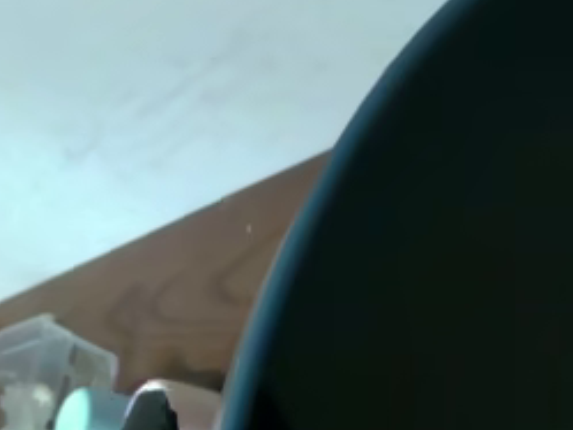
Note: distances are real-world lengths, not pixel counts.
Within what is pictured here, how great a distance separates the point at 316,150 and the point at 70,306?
1.494ft

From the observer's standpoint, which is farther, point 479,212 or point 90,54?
point 90,54

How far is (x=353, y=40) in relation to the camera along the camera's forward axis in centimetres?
55.7

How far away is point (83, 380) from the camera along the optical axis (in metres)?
0.747

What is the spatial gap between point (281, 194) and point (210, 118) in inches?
3.92

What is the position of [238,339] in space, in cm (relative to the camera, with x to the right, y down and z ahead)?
(-4.4, 10.8, 65.8)

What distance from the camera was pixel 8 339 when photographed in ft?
2.651

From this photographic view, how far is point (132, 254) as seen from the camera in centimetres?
89.5

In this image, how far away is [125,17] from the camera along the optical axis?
0.570m

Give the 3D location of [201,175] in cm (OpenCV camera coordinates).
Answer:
(-8.8, -4.0, 75.6)

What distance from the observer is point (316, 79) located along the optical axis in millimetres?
601

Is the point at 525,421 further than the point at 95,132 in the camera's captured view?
No

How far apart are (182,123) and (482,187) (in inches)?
22.67

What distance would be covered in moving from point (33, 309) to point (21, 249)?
0.115m

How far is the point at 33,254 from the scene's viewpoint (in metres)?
1.005

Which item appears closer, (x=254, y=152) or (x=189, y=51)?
(x=189, y=51)

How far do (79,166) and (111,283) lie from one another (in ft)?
0.603

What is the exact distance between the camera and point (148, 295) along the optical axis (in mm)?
818

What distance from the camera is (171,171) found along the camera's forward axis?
0.760m

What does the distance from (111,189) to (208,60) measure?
10.60 inches

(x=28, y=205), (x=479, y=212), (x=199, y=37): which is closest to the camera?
(x=479, y=212)

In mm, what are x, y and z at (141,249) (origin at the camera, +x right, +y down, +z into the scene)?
(-175, 41, 885)

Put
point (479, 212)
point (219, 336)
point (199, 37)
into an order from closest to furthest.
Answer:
point (479, 212)
point (199, 37)
point (219, 336)
